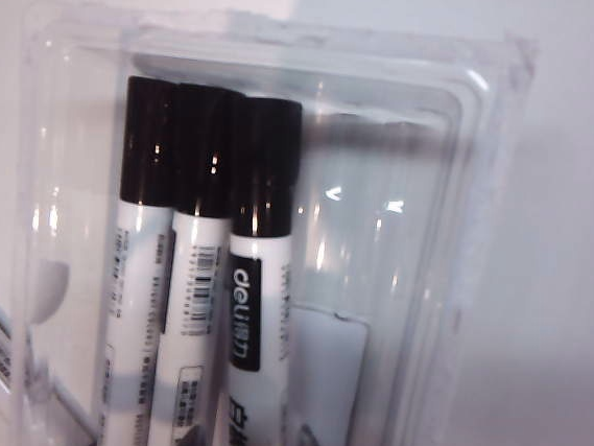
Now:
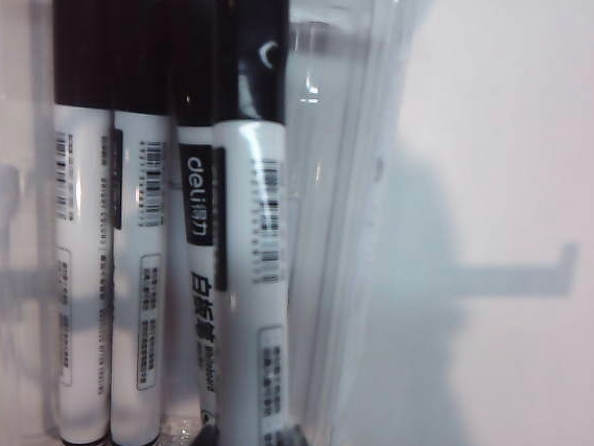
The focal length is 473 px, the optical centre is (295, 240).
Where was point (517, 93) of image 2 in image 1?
out of view
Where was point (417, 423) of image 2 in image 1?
out of view
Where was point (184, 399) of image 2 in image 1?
out of view
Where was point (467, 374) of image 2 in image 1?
out of view
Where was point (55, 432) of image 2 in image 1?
out of view
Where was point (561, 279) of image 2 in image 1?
out of view
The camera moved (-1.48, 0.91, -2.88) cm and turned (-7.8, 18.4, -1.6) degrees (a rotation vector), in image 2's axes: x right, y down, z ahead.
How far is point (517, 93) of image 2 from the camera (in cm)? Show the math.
In image 1: out of view, so can't triangulate
Estimated depth ≈ 14.3 cm
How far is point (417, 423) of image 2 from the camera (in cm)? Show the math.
In image 1: out of view, so can't triangulate
Estimated depth ≈ 17.3 cm
